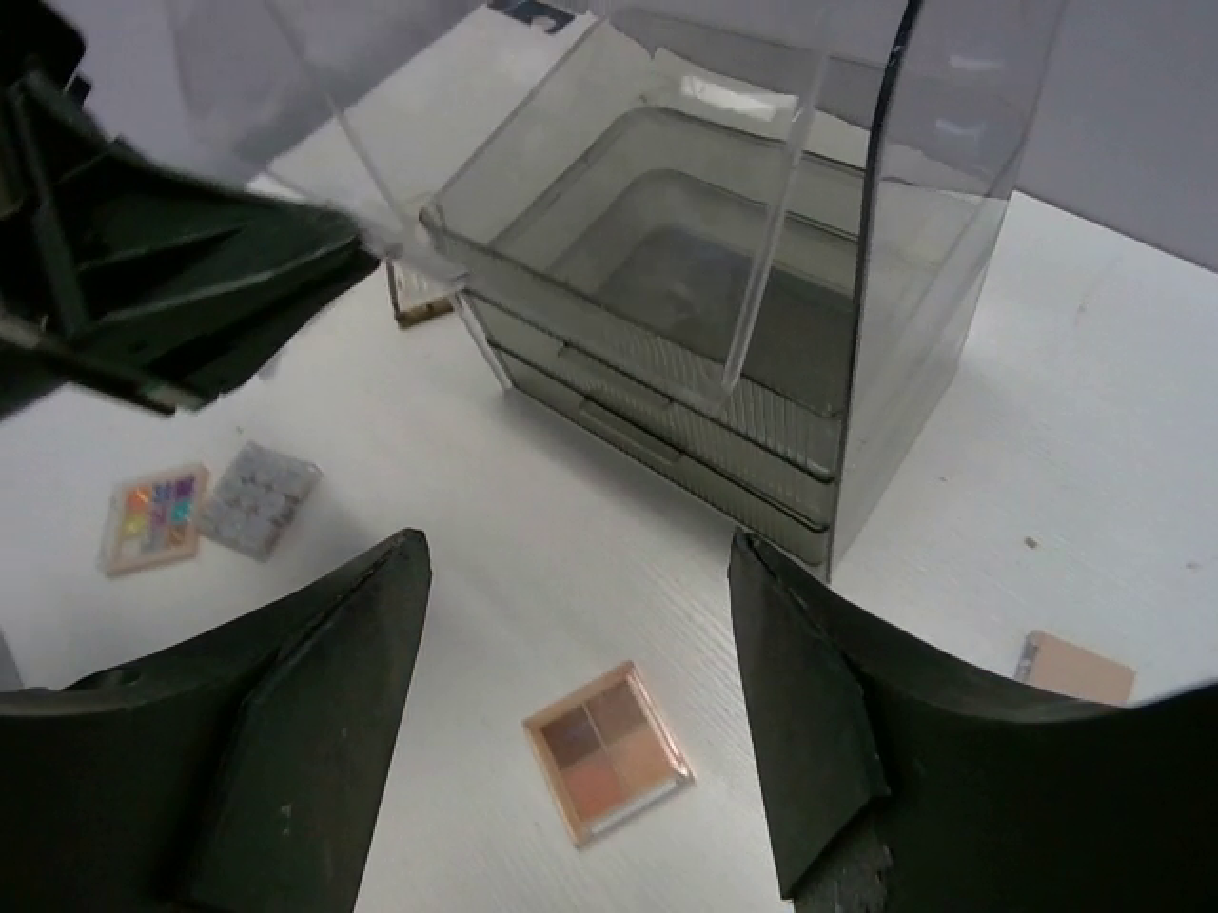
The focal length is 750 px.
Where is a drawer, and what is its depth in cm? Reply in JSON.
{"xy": [750, 508], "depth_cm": 39.9}
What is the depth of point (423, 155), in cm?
67.0
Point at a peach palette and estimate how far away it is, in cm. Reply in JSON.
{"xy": [611, 759], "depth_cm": 38.0}
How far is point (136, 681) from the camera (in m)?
0.07
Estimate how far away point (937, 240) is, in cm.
27.1
